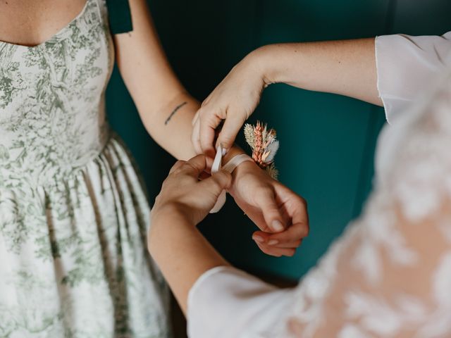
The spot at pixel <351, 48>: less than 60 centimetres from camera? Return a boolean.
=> false
